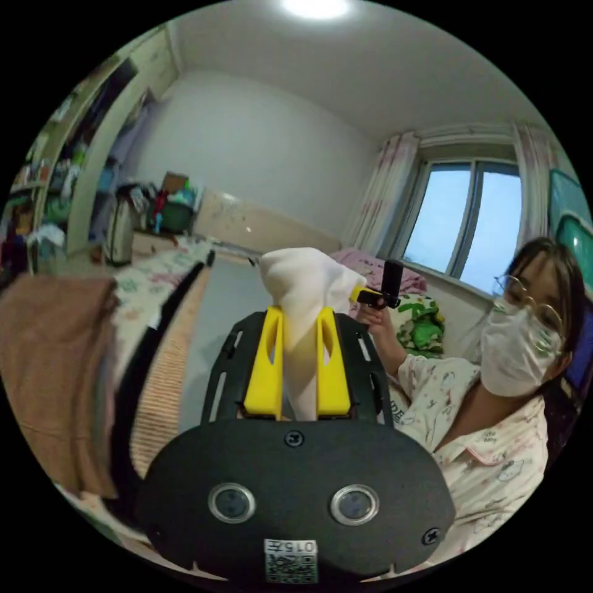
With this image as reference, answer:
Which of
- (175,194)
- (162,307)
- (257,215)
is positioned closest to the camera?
(162,307)

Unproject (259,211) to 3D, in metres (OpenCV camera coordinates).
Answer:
(-0.632, -1.500, 2.577)

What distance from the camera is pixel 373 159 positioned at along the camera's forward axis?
8.915 ft

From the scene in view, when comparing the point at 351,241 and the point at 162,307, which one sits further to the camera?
the point at 351,241

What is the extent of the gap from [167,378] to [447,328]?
221.5 centimetres

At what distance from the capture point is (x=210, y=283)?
3.124 ft

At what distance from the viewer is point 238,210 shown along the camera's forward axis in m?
2.444

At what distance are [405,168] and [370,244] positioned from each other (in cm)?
149.2

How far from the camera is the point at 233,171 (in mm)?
2179

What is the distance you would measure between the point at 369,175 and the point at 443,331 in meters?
3.265

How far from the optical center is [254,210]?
99.98 inches

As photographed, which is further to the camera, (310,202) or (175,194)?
(310,202)

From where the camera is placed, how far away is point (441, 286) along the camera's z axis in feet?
5.375

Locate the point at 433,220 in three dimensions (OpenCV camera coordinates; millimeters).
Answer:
(2079, -1281, 2014)

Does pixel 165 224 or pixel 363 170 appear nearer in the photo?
pixel 165 224

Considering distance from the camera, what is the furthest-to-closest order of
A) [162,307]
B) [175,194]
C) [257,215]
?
[257,215], [175,194], [162,307]

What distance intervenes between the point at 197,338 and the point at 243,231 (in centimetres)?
250.3

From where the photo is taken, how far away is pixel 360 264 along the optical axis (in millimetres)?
1816

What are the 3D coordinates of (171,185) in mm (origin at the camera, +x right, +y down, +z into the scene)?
(-1913, -1772, 1829)

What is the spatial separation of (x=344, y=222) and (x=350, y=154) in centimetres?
142.0

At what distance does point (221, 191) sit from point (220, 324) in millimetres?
2601

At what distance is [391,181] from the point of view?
2.163 m

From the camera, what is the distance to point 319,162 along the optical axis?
2509 millimetres
